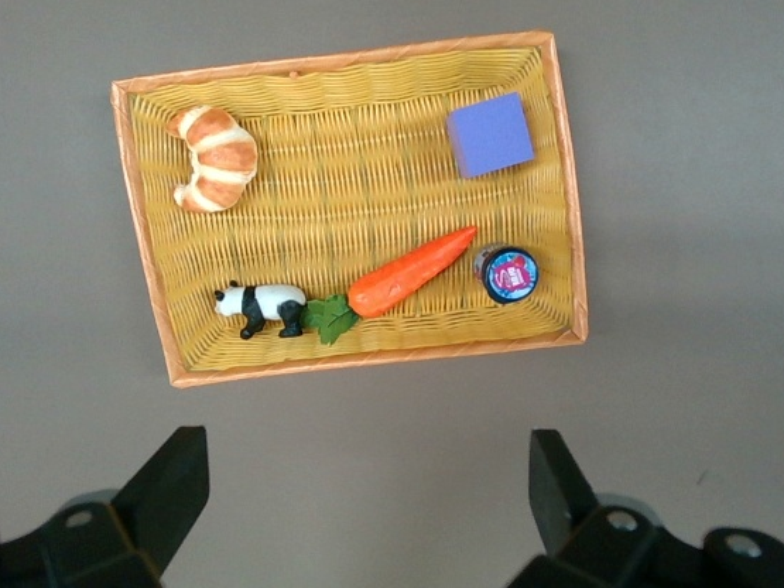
The camera sees the yellow-orange woven tray at (359, 184) at a depth of 55 centimetres.
To fit around the yellow-orange woven tray at (359, 184), the fingers should spread 28 centimetres.
From the croissant at (223, 149) to the yellow-orange woven tray at (359, 184) it is 13 centimetres.
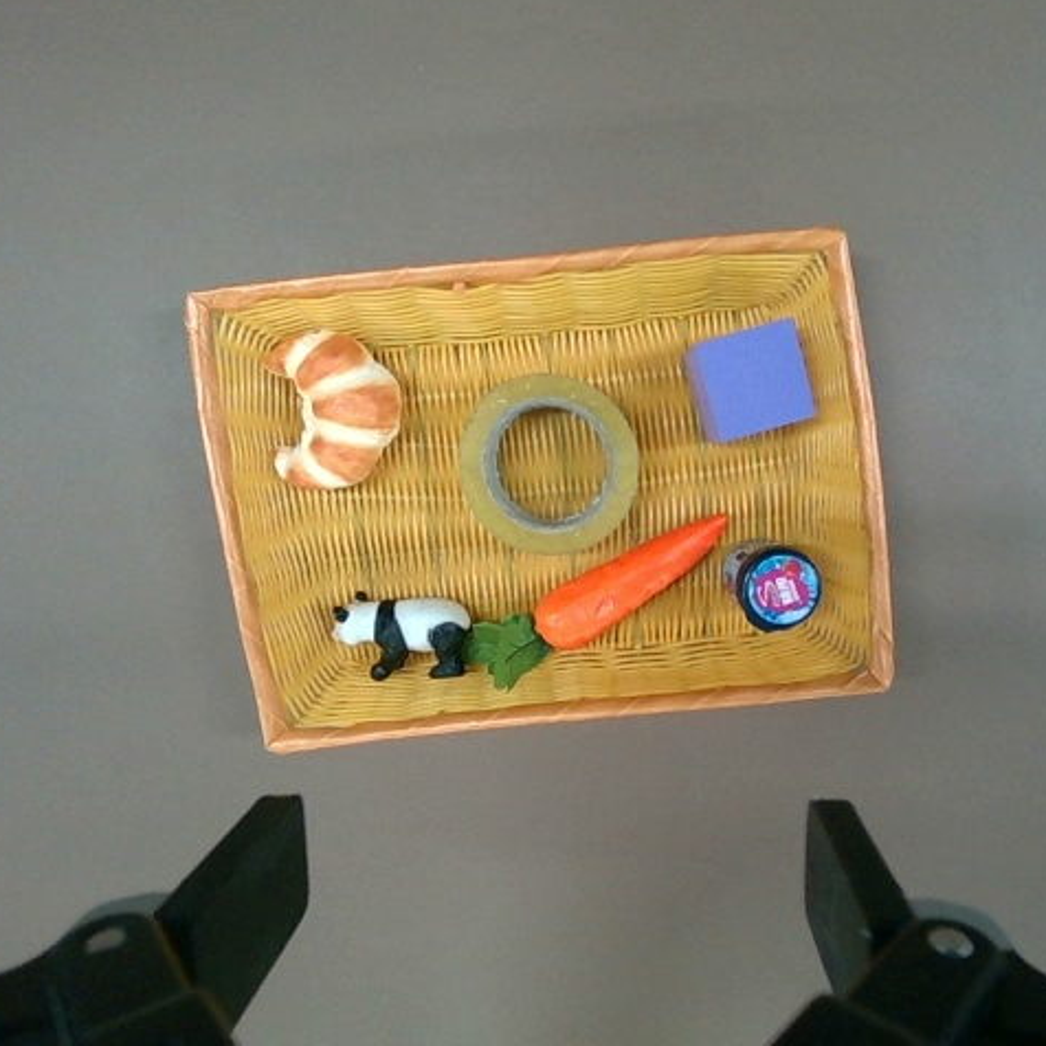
The camera sees the croissant at (350, 396) at a depth of 52 centimetres.
To fit around the tape at (526, 530), the fingers should spread 11 centimetres.
From the tape at (526, 530) to the yellow-orange woven tray at (609, 319) it is 15 centimetres.
